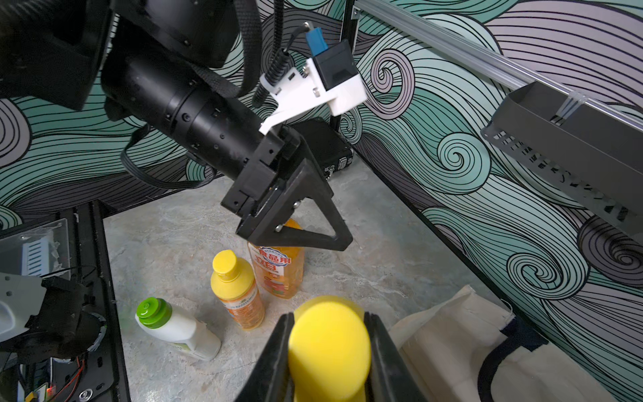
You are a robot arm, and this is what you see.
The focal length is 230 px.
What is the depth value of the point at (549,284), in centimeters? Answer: 49 cm
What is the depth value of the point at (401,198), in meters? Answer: 0.75 m
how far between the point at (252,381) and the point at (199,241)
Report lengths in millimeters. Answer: 550 mm
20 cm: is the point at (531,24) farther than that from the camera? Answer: yes
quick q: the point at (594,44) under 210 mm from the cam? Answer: no
